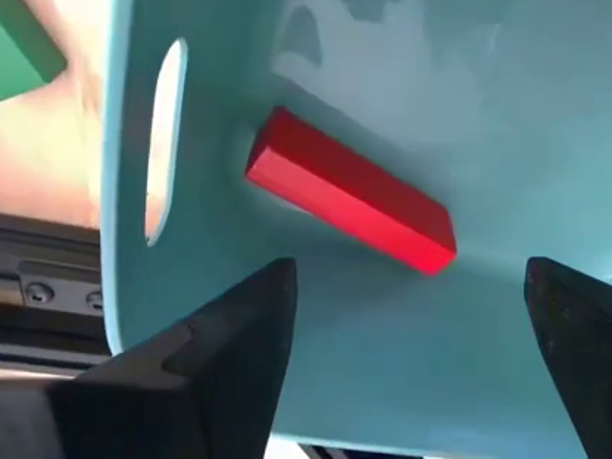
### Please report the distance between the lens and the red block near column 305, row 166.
14.7 centimeters

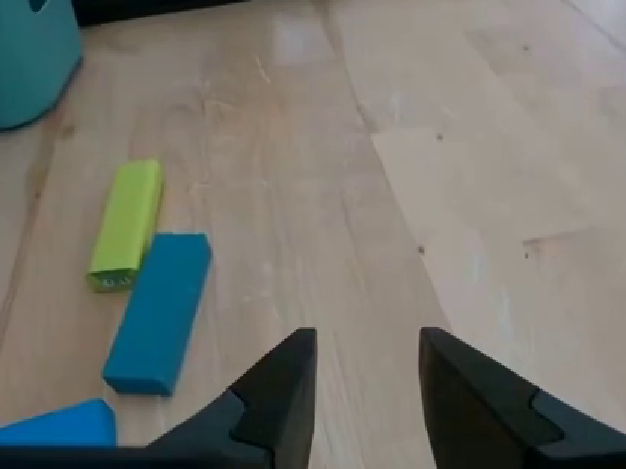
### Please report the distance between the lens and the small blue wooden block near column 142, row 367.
18.3 centimeters

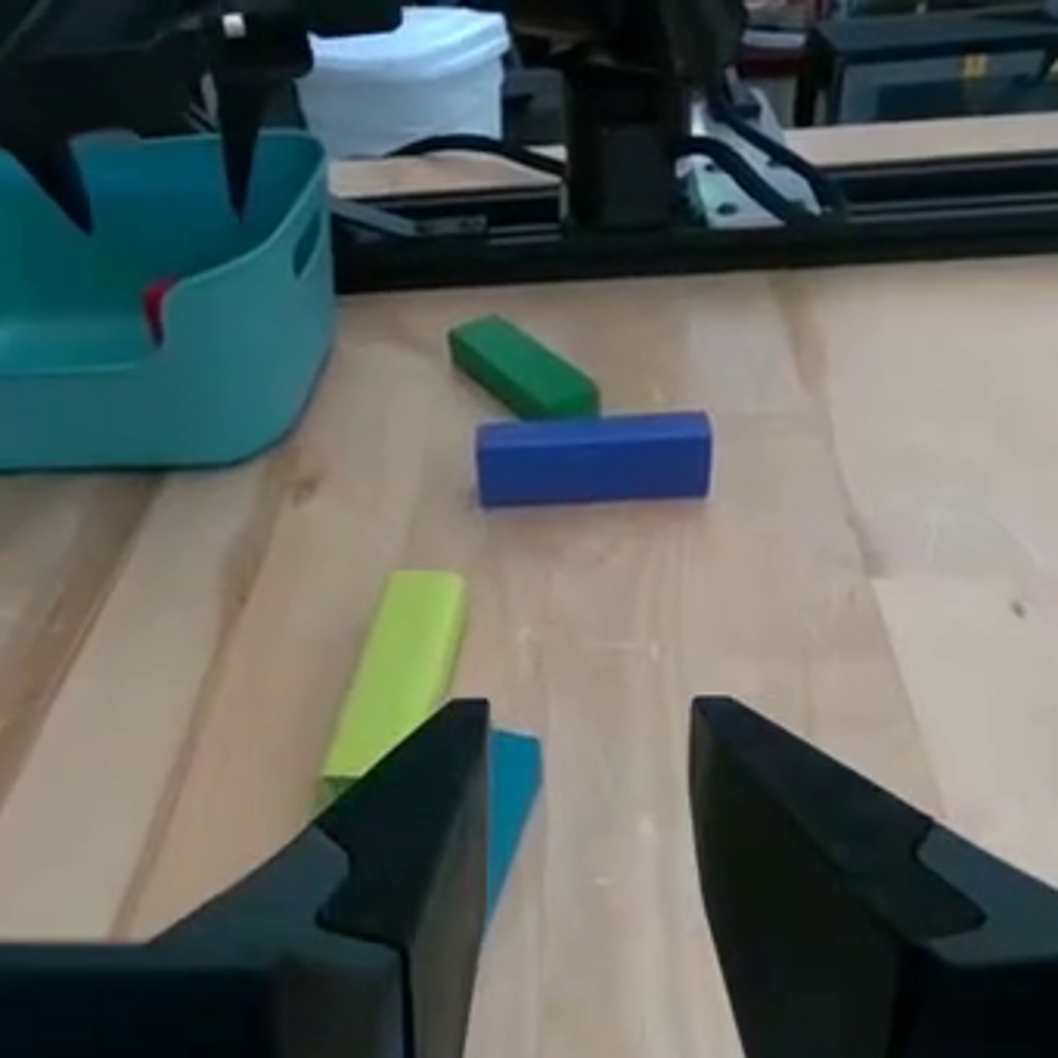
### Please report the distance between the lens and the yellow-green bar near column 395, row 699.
25.9 centimeters

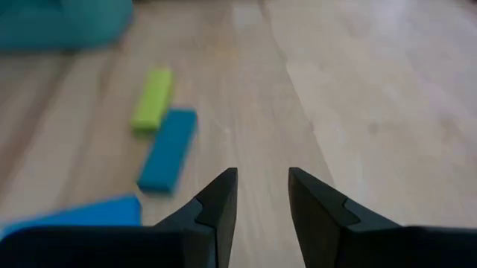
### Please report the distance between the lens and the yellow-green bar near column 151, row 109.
20.9 centimeters

